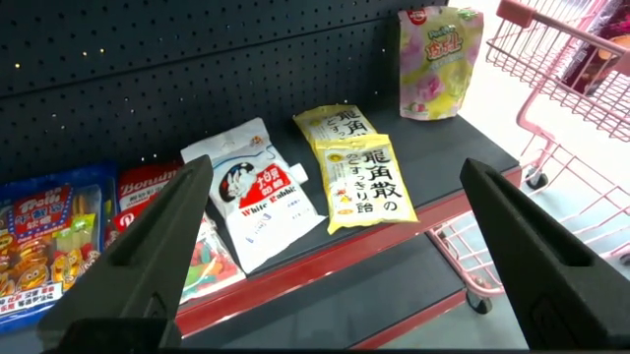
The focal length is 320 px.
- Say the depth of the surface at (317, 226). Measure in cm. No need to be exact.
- The camera is 48 centimetres from the surface at (317, 226).
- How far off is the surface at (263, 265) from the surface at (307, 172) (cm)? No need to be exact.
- Approximately 18 centimetres.
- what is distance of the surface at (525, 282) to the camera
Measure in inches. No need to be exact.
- It's roughly 4 inches from the lens.
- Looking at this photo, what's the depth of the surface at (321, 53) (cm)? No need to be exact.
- Roughly 59 centimetres.
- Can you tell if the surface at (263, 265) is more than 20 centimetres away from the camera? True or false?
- true
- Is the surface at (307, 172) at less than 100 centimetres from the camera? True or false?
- true
